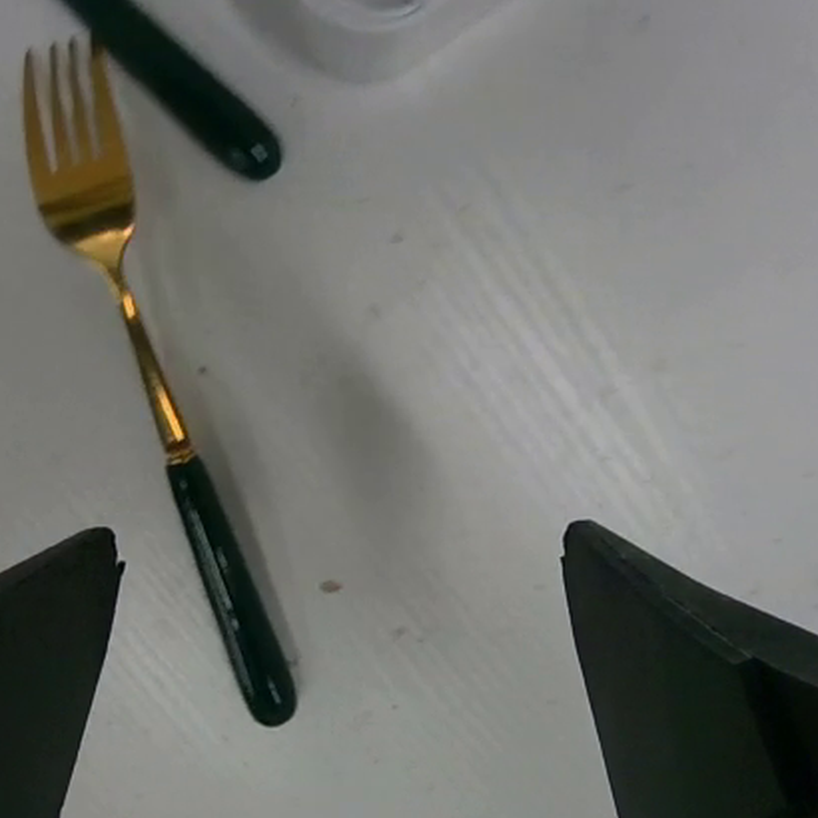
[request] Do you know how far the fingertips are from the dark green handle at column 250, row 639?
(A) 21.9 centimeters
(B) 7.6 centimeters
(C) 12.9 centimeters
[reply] B
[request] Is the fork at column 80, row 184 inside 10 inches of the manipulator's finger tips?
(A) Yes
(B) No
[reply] A
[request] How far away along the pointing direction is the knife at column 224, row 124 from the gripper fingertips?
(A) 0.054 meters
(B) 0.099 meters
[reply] B
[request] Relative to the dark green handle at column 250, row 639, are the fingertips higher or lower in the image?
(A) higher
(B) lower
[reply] A
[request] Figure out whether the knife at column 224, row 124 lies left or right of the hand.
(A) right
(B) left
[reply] B
